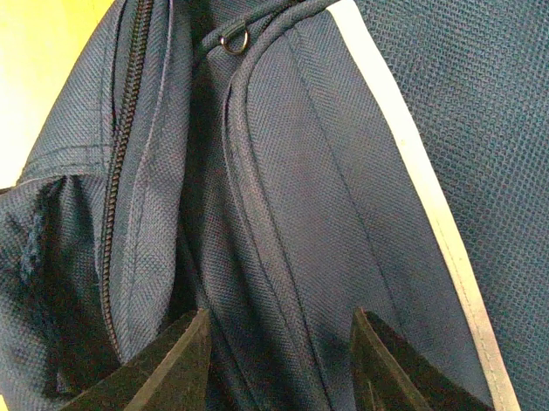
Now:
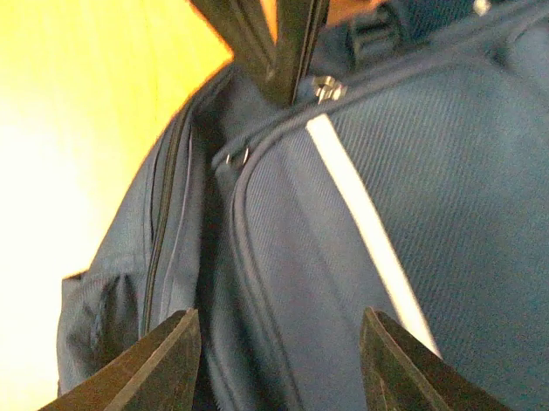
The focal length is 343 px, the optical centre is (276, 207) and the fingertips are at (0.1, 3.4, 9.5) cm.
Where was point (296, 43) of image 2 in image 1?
out of view
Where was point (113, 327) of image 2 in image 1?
[58, 249]
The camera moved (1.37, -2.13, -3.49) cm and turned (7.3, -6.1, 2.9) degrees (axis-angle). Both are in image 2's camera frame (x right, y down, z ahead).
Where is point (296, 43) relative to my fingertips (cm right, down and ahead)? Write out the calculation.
In image 1: out of view, so can't triangulate
Depth ≈ 14.3 cm
Right of the camera = (x − centre x) × depth / focal length = (296 − 276) × 14.3 / 343 = 0.8 cm
Down from the camera = (y − centre y) × depth / focal length = (43 − 207) × 14.3 / 343 = -6.8 cm
Offset = (right, down, depth) − fingertips = (0.8, -6.8, 14.3) − (0.1, 3.4, 9.5) = (0.7, -10.2, 4.8) cm
Between the fingers? no
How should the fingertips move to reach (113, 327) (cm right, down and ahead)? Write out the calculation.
In image 1: (58, 249)
Lens distortion: small
Corrected for the turn = (58, 249) rotated by (-7.3, 6.1, -2.9) degrees = (105, 300)
Parallax in y = 300 − 327 = -27 px
Pixels from centre = 300 − 207 = 93 px
Depth = (focal length × move down − pixels from centre × move ahead) / parallax = (343 × (-2.13) − 93 × (-3.49)) / (-27) = (-730.59 − (-324.57)) / (-27) = -406.02 / (-27) = 15.0 cm
Right of the camera = (x − centre x) × depth / focal length = (113 − 276) × 15.0 / 343 = -7.1 cm
Down from the camera = (y − centre y) × depth / focal length = (327 − 207) × 15.0 / 343 = 5.2 cm
Offset = (right, down, depth) − fingertips = (-7.1, 5.2, 15.0) − (0.1, 3.4, 9.5) = (-7.2, 1.8, 5.5) cm
Between the fingers? no
